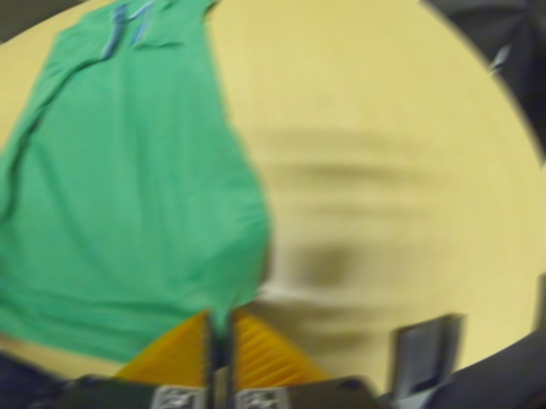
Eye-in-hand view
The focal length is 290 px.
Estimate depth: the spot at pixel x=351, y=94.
24 cm.

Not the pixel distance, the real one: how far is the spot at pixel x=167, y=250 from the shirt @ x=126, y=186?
7 cm.

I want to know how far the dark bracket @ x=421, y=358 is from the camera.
15 cm.

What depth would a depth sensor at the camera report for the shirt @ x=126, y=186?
21 cm.

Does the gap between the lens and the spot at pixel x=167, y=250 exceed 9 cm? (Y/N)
Y.

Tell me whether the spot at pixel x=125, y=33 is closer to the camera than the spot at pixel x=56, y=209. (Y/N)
N.

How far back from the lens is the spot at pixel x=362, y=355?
17 cm.

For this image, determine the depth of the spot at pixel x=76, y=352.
17 cm.

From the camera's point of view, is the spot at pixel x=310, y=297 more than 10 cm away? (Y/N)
Y.

